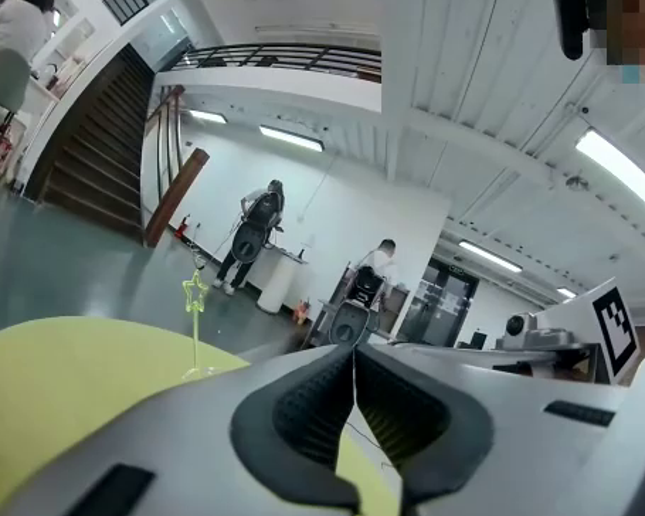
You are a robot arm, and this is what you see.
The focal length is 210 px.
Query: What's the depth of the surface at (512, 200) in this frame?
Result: About 192.9 cm.
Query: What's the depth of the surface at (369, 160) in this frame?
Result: About 293.9 cm.
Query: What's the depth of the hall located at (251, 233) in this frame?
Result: About 242.9 cm.
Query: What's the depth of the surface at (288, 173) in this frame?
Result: About 328.0 cm.
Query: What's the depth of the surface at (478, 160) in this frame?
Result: About 176.8 cm.
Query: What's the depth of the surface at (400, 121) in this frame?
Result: About 167.0 cm.
